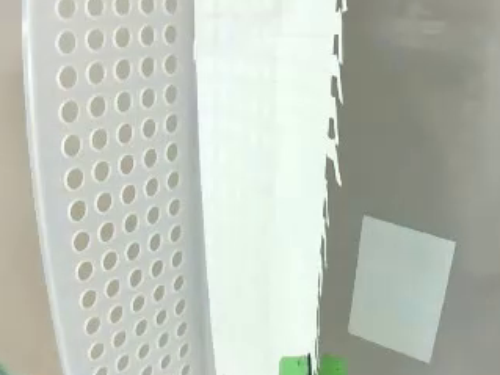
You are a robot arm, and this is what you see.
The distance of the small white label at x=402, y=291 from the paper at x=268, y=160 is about 0.07 metres.
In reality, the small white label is 0.03 metres wide.
